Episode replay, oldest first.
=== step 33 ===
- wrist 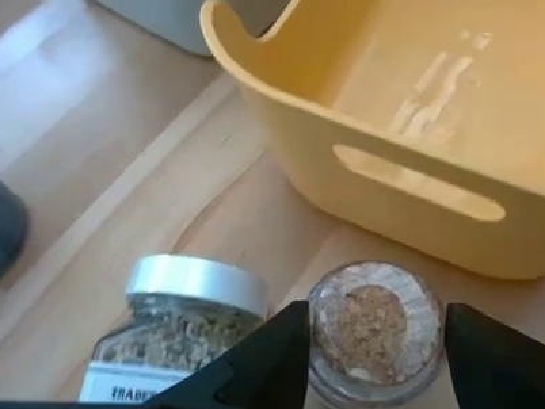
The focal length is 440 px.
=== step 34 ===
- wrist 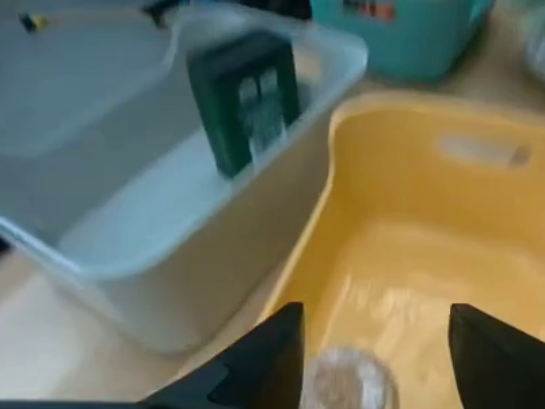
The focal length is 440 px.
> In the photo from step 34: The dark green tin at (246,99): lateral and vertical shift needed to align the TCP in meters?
0.056 meters to the left, then 0.050 meters up
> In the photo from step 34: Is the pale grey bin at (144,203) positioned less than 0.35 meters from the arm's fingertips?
yes
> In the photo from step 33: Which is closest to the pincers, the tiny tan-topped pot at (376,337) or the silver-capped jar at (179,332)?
the tiny tan-topped pot
